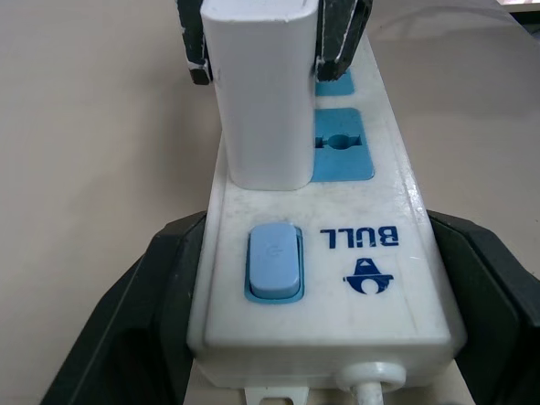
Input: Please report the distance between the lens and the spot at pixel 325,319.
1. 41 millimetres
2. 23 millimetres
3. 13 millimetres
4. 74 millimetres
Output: 4. 74 millimetres
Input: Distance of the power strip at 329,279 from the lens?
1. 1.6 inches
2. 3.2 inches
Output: 2. 3.2 inches
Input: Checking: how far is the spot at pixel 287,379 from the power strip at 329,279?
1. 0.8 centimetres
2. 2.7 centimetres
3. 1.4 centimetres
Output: 2. 2.7 centimetres
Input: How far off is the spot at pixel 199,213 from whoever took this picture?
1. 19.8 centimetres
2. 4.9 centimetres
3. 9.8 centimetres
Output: 3. 9.8 centimetres
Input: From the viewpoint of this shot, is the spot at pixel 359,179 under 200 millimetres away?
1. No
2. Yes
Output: 2. Yes
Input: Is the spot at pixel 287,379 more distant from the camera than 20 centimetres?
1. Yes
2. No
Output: 2. No
